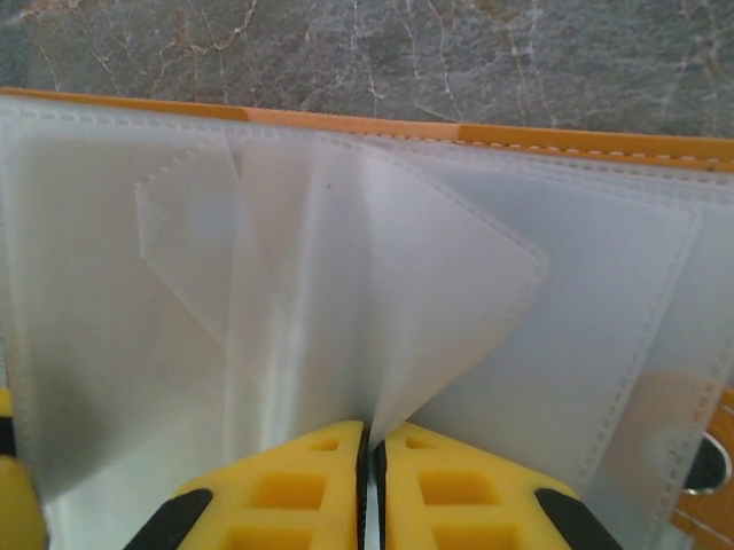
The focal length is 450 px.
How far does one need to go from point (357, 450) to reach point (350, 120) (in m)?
0.062

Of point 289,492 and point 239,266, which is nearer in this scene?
point 289,492

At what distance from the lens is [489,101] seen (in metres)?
0.079

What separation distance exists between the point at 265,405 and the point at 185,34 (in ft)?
0.286

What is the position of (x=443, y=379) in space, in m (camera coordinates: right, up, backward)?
(0.013, -0.020, -0.081)

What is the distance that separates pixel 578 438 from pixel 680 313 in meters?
0.027

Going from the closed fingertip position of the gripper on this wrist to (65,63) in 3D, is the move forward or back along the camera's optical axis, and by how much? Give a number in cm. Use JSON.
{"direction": "forward", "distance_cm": 2.9}

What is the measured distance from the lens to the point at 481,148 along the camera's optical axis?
0.077 meters

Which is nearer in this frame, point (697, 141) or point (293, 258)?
point (697, 141)

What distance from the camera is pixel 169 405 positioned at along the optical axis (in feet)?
0.348

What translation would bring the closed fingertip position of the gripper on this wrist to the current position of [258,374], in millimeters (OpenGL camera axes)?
(-25, 13, -3)

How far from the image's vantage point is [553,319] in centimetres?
7.4

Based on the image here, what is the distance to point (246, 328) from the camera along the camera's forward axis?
0.312 feet

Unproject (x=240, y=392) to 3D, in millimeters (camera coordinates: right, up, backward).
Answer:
(-29, -27, -99)

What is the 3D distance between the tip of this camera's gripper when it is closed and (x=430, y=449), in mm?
21

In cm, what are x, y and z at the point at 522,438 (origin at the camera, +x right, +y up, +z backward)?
(2.7, -3.0, -7.9)

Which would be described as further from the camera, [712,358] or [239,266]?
[239,266]

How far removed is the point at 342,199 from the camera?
8.2 cm

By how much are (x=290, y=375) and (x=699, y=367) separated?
0.072 m

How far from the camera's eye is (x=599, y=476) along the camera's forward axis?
0.258 ft

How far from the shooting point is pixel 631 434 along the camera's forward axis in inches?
2.97

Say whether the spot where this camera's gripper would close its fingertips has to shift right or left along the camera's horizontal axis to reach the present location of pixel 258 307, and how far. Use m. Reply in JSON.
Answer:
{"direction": "left", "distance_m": 0.024}

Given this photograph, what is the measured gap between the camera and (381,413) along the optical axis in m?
0.086
